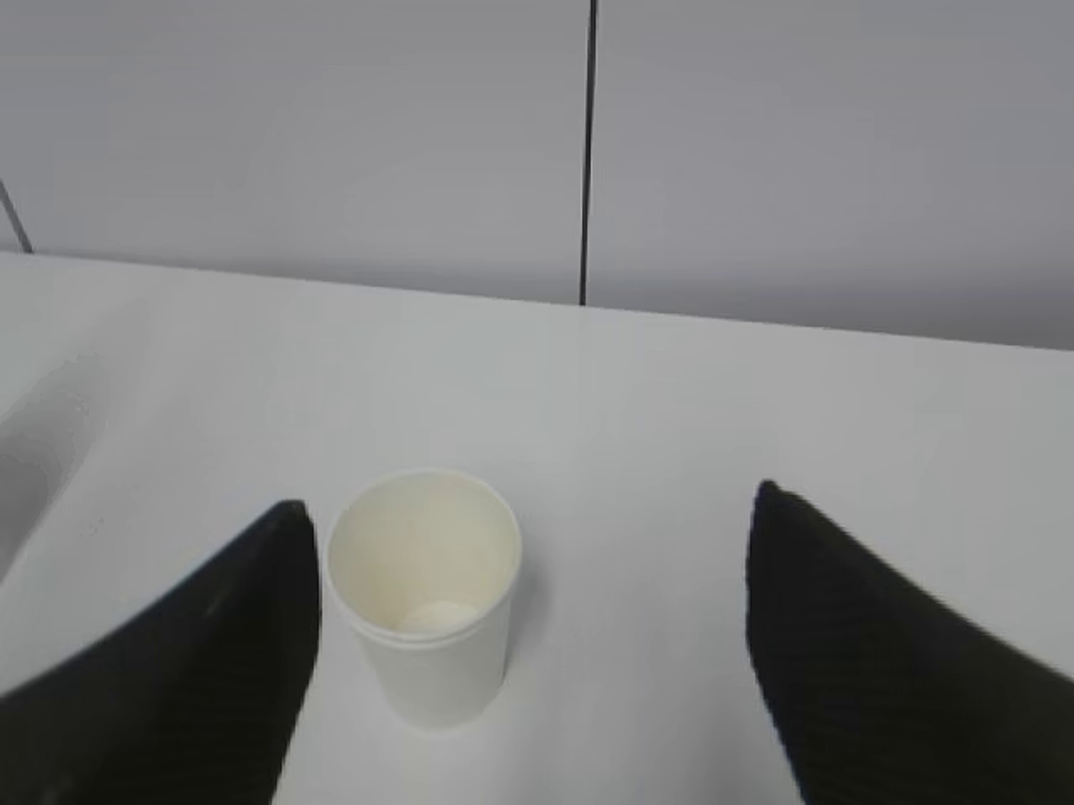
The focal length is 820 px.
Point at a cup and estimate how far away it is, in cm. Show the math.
Location: (423, 591)
Opposite edges: (398, 713), (438, 469)
Apparent size = √((438 - 398)² + (713 - 469)²) = 247 px
Physical size ≈ 10.2 cm
Distance from the camera = focal length · physical size / apparent size = 820 · 10.2 / 247 = 33.9 cm
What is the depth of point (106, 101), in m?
0.52
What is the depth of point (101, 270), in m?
0.59
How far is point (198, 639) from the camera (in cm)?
8.2
